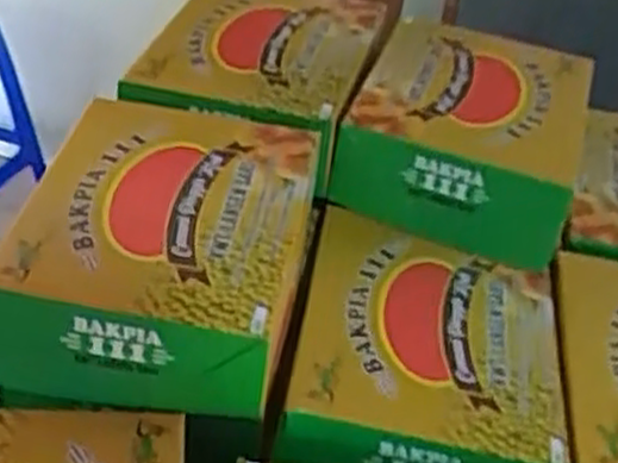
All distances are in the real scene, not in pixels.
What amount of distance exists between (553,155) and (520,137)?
0.067 ft

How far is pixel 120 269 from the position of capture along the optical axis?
0.391m

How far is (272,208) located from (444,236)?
0.112 m

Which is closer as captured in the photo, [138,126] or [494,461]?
[494,461]

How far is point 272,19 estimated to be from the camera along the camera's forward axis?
578mm

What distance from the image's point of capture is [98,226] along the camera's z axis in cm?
40.8

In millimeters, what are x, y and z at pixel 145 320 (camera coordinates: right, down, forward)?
(-66, 36, 374)

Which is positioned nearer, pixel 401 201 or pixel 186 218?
pixel 186 218

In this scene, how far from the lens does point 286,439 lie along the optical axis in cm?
40.5

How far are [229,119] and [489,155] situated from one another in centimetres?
14.0

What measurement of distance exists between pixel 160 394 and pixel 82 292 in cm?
5.5

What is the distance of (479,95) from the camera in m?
0.525

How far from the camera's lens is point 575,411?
42.0 centimetres

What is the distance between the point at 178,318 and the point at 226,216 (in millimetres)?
64

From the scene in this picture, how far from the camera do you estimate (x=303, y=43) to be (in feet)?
1.832

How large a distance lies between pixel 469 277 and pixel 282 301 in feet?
0.410

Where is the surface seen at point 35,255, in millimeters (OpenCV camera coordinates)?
(-120, 10, 402)

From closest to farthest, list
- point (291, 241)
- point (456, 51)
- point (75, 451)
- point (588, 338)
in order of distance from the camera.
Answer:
point (75, 451)
point (291, 241)
point (588, 338)
point (456, 51)

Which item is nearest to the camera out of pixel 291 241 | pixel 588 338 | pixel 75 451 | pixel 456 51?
pixel 75 451

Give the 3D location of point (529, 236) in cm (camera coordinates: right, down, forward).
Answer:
(11.4, 0.2, 48.5)

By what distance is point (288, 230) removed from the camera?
41.7cm

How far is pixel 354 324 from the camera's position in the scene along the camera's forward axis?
1.456 ft

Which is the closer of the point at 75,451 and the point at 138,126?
the point at 75,451
